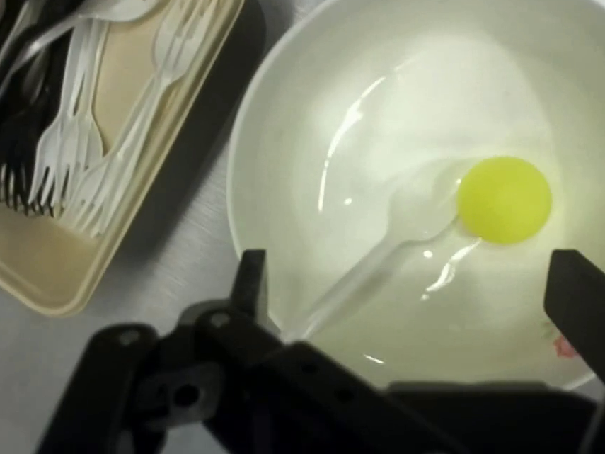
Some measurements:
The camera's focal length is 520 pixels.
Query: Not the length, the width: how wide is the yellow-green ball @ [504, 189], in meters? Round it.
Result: 0.04 meters
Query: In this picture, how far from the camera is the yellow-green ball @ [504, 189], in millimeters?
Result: 229 millimeters
